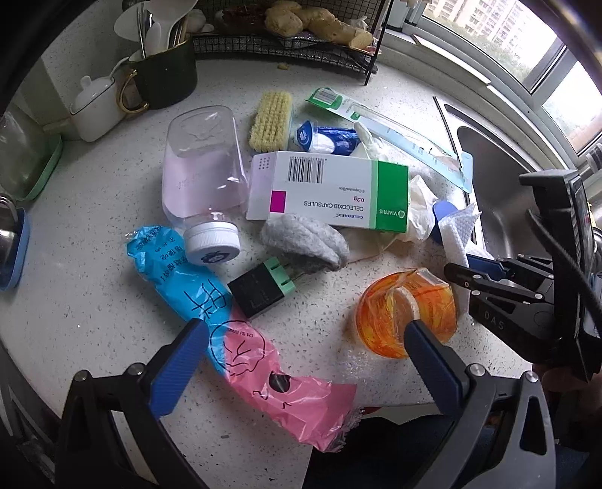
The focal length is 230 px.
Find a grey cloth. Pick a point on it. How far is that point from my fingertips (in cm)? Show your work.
Where the fingertips would meet: pixel (303, 311), depth ≈ 13.1 cm
Grey cloth: pixel (312, 245), depth ≈ 13.5 cm
Ahead = object depth − fingertip depth = 13.5 − 13.1 = 0.4 cm
Right of the fingertips ≈ 0.5 cm
Down from the fingertips ≈ -3.8 cm
Distance = √(ahead² + right² + down²) = √(0.4² + 0.5² + (-3.8)²) = 3.9 cm
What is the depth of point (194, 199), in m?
0.142
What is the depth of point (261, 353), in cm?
13.8
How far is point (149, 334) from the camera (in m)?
0.143
